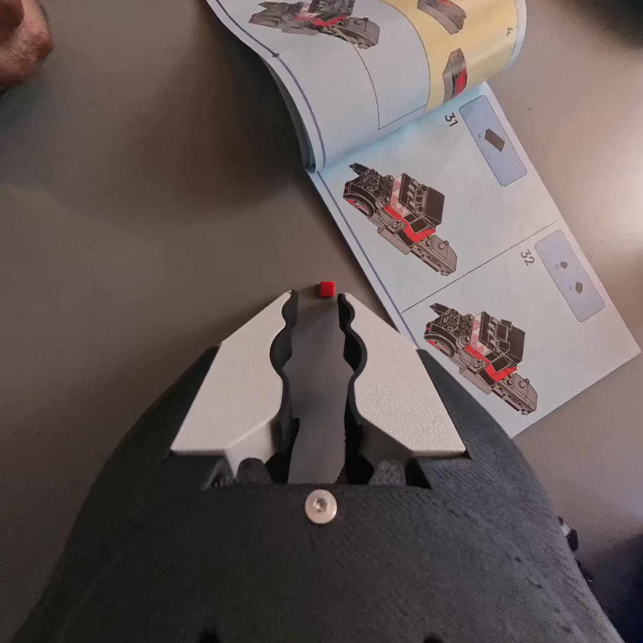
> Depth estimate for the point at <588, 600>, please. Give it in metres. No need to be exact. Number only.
0.04
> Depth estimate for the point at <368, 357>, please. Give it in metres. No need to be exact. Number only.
0.09
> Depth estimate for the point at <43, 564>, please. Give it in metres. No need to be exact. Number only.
0.14
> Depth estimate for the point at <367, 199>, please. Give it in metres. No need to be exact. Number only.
0.16
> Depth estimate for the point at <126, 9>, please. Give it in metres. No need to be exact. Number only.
0.16
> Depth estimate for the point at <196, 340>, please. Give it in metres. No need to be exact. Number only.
0.15
